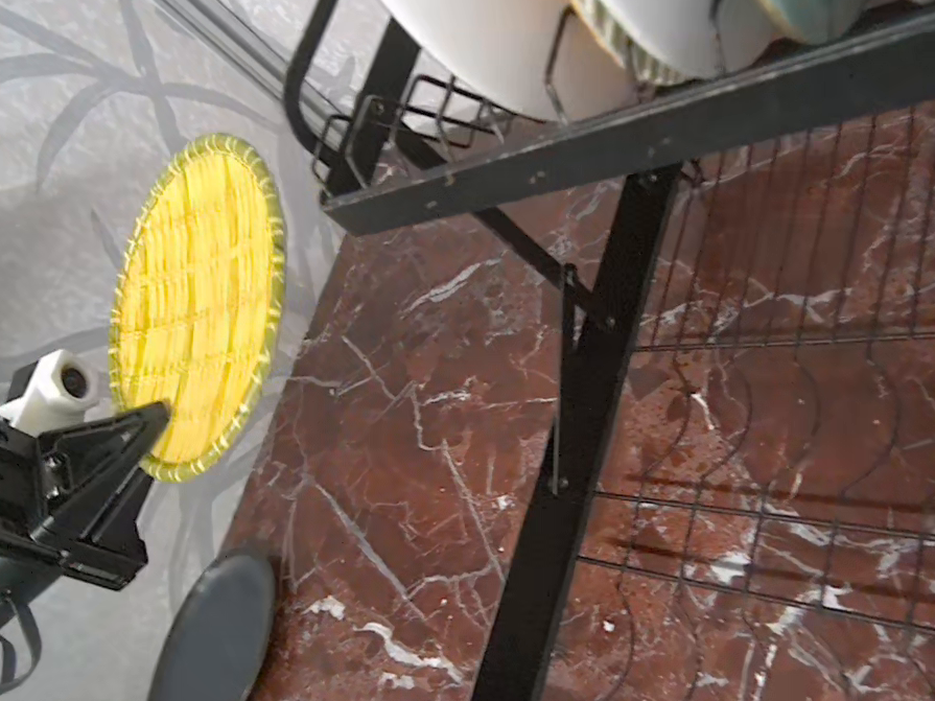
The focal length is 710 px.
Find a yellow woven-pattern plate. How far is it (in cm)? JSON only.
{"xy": [197, 309], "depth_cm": 40.1}
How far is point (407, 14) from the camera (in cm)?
17.1
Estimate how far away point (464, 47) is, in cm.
18.0
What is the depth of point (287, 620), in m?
0.62
